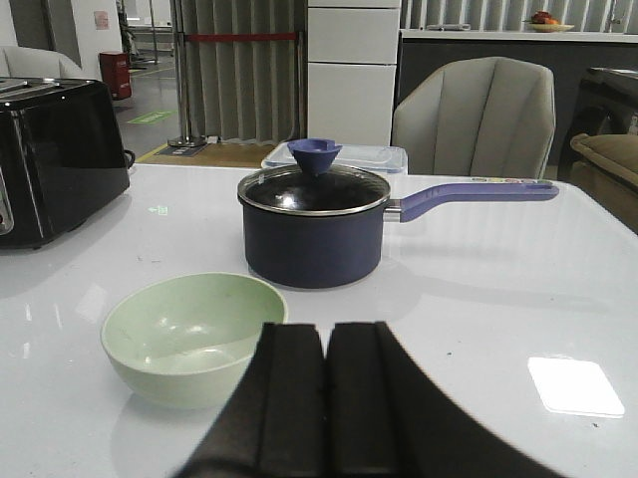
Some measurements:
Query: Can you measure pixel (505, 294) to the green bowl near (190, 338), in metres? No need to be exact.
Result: Roughly 0.32 meters.
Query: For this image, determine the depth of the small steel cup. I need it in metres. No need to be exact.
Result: I can't spot any small steel cup.
